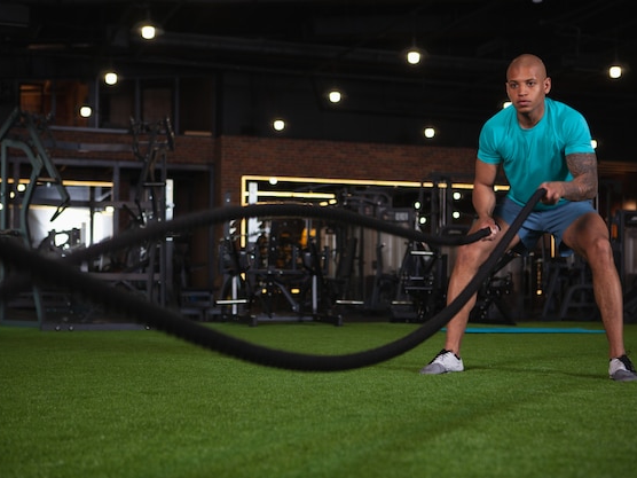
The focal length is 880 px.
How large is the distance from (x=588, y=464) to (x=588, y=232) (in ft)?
5.64

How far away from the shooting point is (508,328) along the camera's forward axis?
7.05 metres

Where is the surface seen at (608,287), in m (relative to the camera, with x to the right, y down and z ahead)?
(1.10, 0.18, 3.32)

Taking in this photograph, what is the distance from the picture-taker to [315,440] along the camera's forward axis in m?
1.99

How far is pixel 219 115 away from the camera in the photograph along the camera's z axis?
14517mm

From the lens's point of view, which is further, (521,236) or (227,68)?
(227,68)

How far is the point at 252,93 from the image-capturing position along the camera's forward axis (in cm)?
1450

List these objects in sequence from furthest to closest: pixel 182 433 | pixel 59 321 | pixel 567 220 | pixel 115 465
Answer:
pixel 59 321 > pixel 567 220 > pixel 182 433 > pixel 115 465

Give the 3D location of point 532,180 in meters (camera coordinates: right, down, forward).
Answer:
(0.84, -0.23, 3.46)

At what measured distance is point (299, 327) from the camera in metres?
7.42

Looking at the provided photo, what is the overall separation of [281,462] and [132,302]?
0.66 meters

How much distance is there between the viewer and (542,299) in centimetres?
1203

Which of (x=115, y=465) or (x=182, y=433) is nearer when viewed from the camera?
(x=115, y=465)

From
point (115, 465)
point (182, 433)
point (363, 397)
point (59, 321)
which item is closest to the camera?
point (115, 465)

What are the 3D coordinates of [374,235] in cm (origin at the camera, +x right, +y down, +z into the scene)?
(71, -4, 1119)

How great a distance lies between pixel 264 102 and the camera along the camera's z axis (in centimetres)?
1457

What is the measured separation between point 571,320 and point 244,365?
6.15 m

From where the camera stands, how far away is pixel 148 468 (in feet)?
5.65

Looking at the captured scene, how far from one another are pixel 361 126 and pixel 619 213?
635cm

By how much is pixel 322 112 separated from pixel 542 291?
19.3ft

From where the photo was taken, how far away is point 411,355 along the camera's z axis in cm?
428

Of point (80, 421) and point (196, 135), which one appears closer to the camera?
point (80, 421)

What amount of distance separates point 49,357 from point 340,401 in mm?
2244
